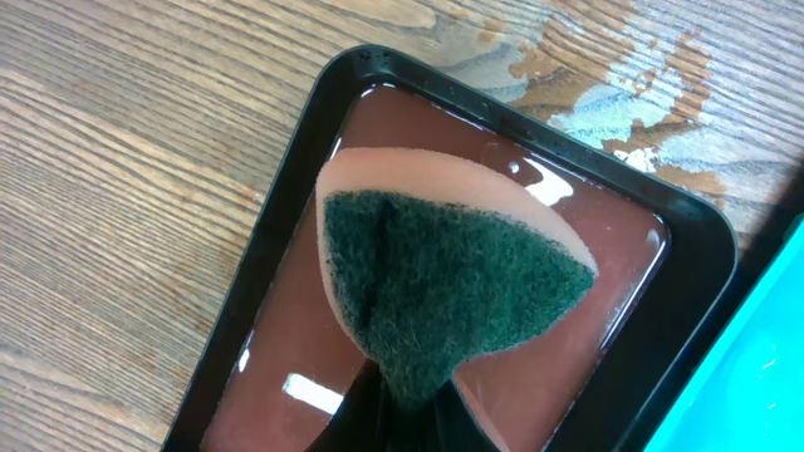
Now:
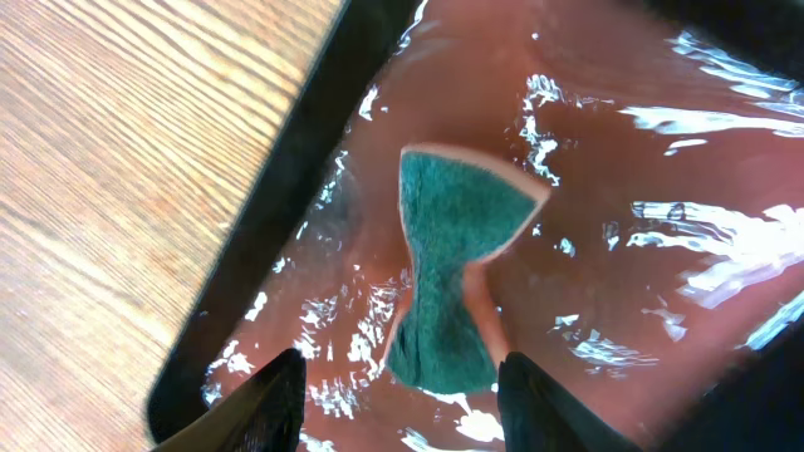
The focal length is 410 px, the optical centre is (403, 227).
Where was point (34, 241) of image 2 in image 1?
[1, 361]
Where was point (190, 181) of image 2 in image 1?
[161, 286]
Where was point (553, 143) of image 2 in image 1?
hidden
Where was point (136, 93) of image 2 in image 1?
[104, 218]
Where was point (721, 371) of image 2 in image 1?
[593, 367]
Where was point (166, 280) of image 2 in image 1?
[143, 376]
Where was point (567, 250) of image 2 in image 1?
hidden
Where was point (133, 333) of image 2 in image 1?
[113, 432]
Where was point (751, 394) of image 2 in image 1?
[610, 380]
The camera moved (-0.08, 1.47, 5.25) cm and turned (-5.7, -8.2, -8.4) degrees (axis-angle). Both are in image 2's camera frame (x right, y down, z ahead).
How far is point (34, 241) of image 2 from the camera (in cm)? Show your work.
Same point in image 1: (1, 361)
Lens distortion: small
With the camera's turn undone = (1, 361) rotated by (5.7, 8.2, 8.4) degrees = (98, 257)
Parallax in x = 98 − 34 = 64 px
Pixels from centre = 98 − 403 = -305 px
Depth = (focal length × move right − pixels from centre × move ahead) / parallax = (410 × (-0.08) − (-305) × 5.25) / 64 = (-32.8 − (-1601.25)) / 64 = 1568.45 / 64 = 24.5 cm
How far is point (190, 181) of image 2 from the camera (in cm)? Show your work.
Same point in image 1: (161, 286)
Lens distortion: small
With the camera's turn undone = (161, 286) rotated by (5.7, 8.2, 8.4) degrees = (233, 213)
Parallax in x = 233 − 190 = 43 px
Pixels from centre = 233 − 403 = -170 px
Depth = (focal length × move right − pixels from centre × move ahead) / parallax = (410 × (-0.08) − (-170) × 5.25) / 43 = (-32.8 − (-892.5)) / 43 = 859.7 / 43 = 20.0 cm
